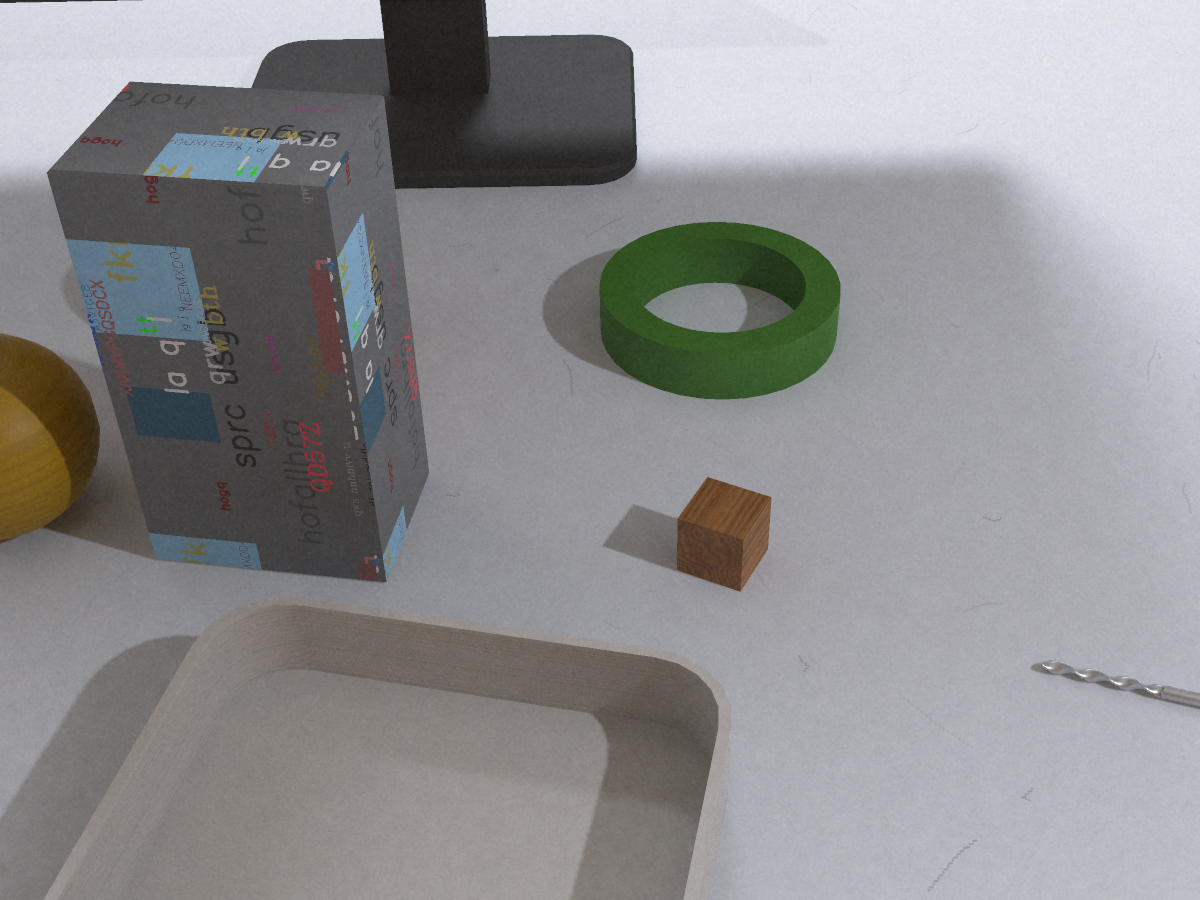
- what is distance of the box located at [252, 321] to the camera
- approx. 48.8 cm
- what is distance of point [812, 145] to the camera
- approx. 81.2 cm
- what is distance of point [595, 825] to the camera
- approx. 46.5 cm
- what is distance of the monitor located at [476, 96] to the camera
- approx. 84.4 cm
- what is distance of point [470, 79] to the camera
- approx. 84.1 cm
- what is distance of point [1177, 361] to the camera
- approx. 65.2 cm
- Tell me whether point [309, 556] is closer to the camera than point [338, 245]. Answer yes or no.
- no
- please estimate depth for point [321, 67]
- approx. 87.7 cm
